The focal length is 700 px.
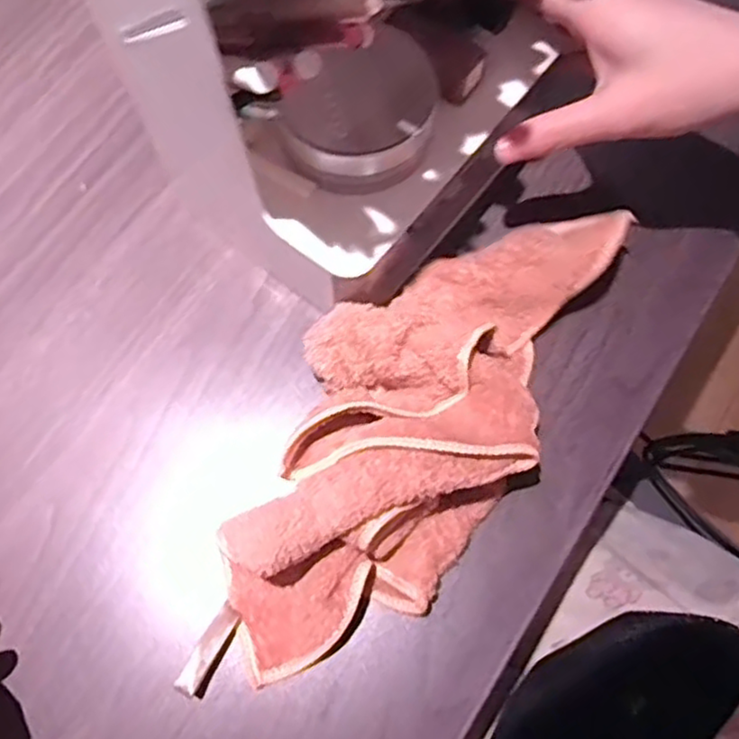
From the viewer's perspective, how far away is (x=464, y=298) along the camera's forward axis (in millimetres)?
364

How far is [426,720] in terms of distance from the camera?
0.32m

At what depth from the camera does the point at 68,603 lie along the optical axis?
33.4 cm

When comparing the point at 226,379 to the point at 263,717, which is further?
the point at 226,379

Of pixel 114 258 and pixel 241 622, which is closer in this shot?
pixel 241 622

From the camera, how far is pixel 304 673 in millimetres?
318

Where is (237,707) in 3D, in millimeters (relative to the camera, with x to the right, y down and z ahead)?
(-60, 153, 318)

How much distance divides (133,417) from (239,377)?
57mm

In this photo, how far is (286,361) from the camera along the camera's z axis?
1.237 ft

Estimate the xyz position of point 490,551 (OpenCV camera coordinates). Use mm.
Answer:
(59, 89, 344)

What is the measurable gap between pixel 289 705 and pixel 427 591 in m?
0.08

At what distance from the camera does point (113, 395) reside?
1.207 ft

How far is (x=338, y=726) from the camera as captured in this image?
12.40 inches

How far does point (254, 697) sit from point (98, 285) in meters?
0.23

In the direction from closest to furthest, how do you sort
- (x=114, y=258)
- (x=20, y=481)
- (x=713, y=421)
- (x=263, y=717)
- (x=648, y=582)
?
(x=263, y=717) → (x=20, y=481) → (x=114, y=258) → (x=648, y=582) → (x=713, y=421)

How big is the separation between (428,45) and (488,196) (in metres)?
0.10

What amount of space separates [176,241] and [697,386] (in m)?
0.96

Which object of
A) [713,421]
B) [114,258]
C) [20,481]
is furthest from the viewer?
[713,421]

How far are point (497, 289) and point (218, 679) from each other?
22.9 cm

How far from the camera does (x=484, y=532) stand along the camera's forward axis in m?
0.35

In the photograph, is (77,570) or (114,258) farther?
(114,258)

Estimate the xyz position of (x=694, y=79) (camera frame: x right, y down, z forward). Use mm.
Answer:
(139, -124, 302)

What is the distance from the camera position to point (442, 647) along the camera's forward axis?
0.33 meters
